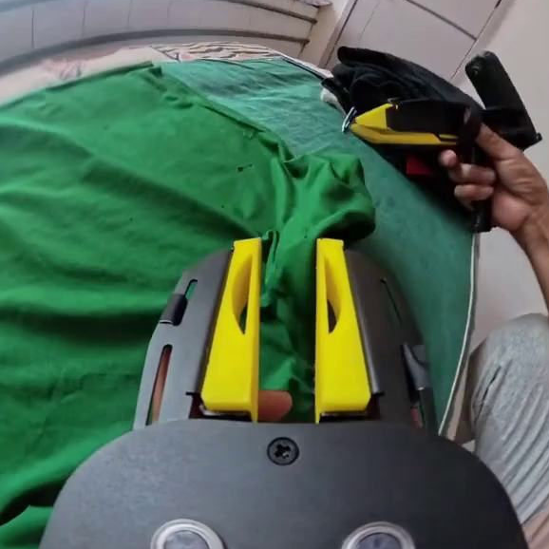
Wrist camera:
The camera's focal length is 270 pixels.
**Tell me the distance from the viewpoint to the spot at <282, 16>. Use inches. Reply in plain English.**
The estimated depth of the spot at <282, 16> from the camera is 82.8 inches.

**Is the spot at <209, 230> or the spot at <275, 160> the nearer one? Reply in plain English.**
Comparing the spot at <209, 230> with the spot at <275, 160>, the nearer to the camera is the spot at <209, 230>.

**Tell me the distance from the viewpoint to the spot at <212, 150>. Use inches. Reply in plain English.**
Measured from the camera, the spot at <212, 150> is 19.2 inches away.

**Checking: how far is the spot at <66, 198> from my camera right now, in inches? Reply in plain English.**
From where the picture was taken, the spot at <66, 198> is about 13.2 inches away.

